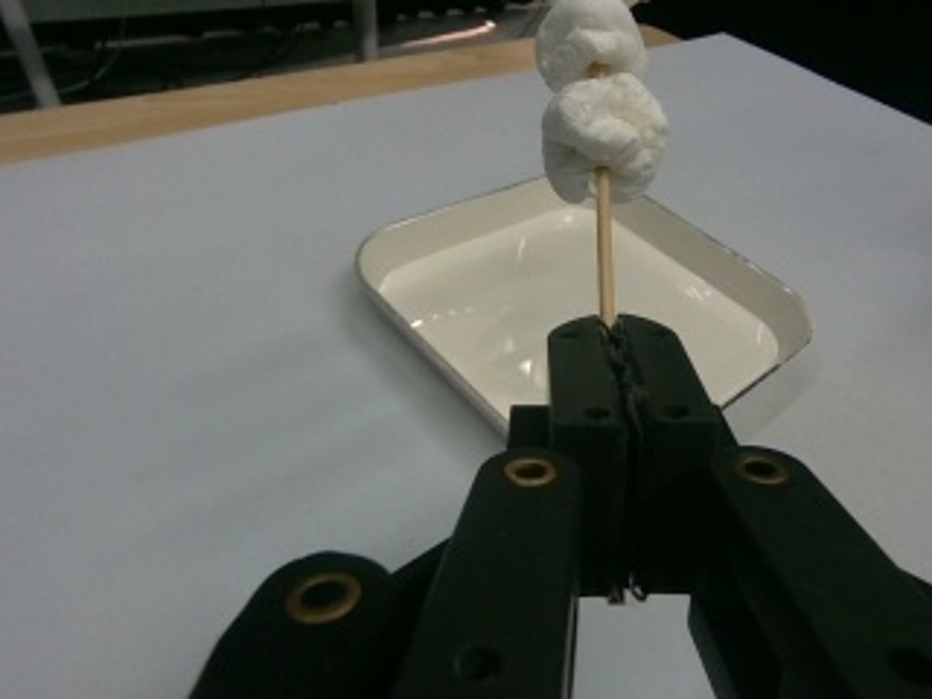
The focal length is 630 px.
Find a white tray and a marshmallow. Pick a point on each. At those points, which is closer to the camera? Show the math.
White tray: pixel (476, 272), depth ≈ 28.3 cm
Marshmallow: pixel (586, 36), depth ≈ 10.1 cm
Comparison: 10.1 < 28.3
Closer: marshmallow
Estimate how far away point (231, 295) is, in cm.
25.3
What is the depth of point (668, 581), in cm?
8.2
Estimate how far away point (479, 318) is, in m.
0.262
